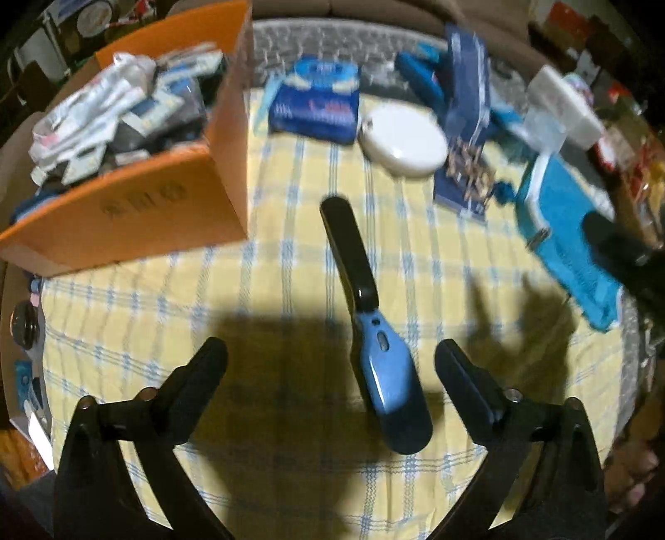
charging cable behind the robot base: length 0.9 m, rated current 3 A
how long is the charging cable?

0.9 m

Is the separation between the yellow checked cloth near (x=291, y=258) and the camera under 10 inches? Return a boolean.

true

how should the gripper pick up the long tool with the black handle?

Close the jaws across the black handle and lift it gently.

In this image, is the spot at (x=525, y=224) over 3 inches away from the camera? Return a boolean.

true

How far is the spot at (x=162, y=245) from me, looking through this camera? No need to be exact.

6 inches

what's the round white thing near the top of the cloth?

It's a smooth, rounded white plastic-looking disc or case.

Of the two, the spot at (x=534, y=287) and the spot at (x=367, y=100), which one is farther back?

the spot at (x=367, y=100)

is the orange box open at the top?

Yes, it's open and you can see the stuff inside.

